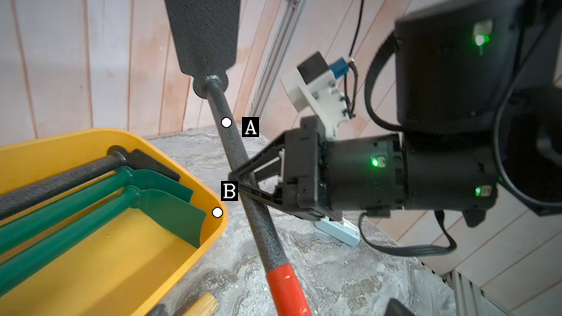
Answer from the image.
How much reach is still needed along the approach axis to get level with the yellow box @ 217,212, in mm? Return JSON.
{"answer_mm": 215}
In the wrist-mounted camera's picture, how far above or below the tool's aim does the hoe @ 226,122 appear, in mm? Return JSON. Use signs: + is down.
{"down_mm": -23}
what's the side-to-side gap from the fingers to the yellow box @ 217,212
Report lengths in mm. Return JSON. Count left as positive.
{"left_mm": 84}
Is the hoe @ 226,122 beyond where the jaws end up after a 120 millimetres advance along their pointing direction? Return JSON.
{"answer": true}
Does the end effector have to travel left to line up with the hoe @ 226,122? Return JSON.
{"answer": true}
